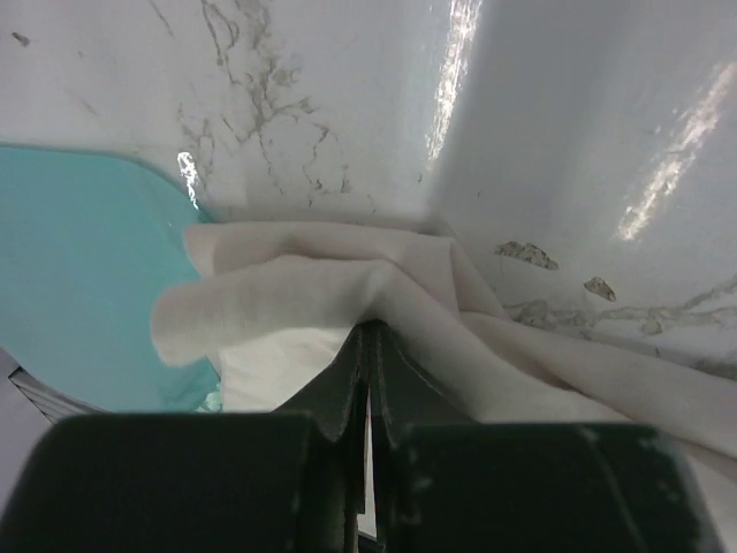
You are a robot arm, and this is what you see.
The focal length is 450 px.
The point at pixel column 311, row 288 is how far from the surface at column 2, row 330 in cm? Answer in JSON. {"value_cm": 34.4}
Identify the one closer to the camera: the point at pixel column 311, row 288 or the surface at column 2, row 330. Answer in JSON. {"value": "point at pixel column 311, row 288"}
Tell me if the surface at column 173, row 448 is beyond 7 centimetres from the camera. Answer in JSON. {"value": false}
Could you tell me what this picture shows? A dark gripper is over a folded piece of off-white cloth on a glossy, pale, marble-patterned surface, with a flat teal item beside it.
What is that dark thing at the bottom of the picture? It's the gripper, with its dark fingers reaching in toward the middle.
